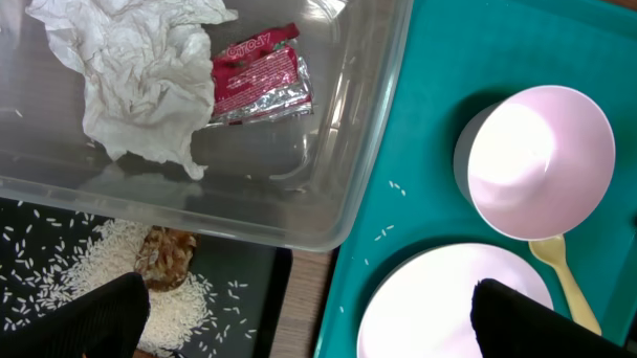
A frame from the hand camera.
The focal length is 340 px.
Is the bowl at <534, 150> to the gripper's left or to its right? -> Easy: right.
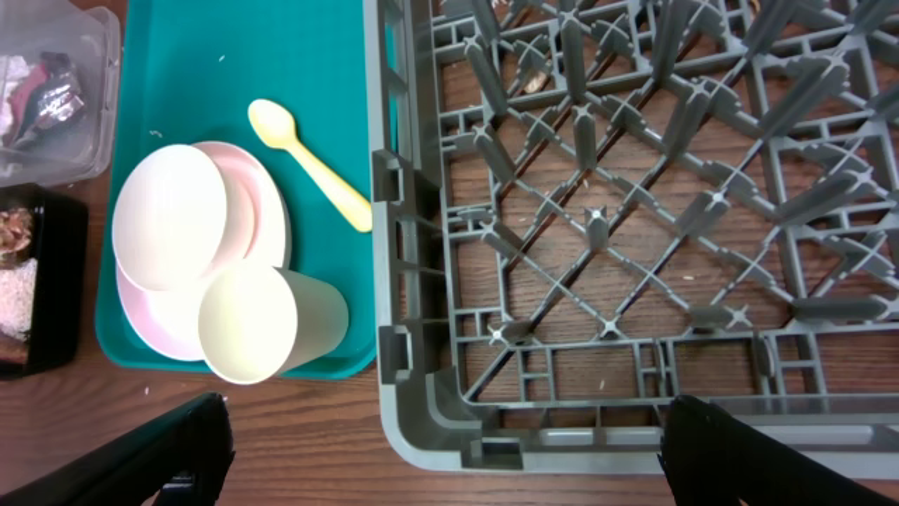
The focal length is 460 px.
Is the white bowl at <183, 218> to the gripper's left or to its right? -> Easy: left.
